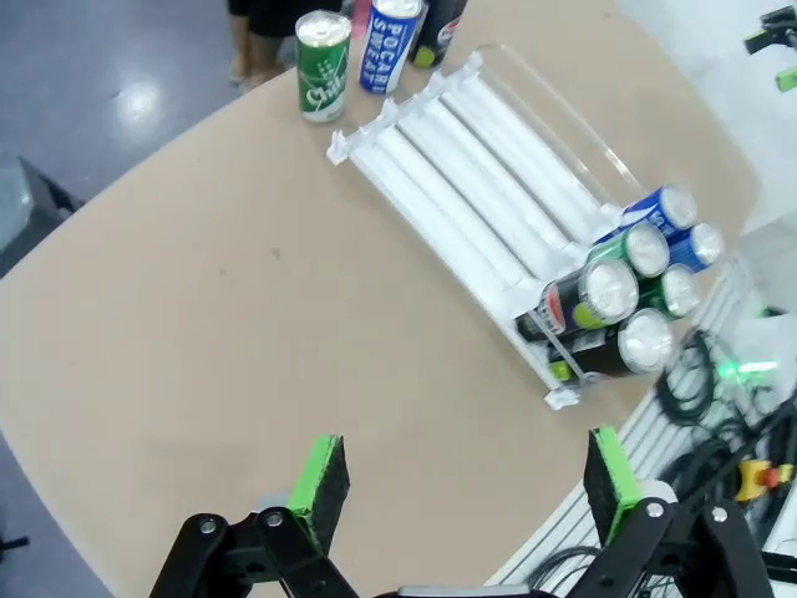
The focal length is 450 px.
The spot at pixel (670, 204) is 0.143 meters above the table.
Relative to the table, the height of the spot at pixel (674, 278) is 0.143 meters.
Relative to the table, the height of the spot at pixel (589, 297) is 0.146 meters.
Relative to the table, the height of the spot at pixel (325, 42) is 0.130 meters.
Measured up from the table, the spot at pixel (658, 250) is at 0.145 meters.
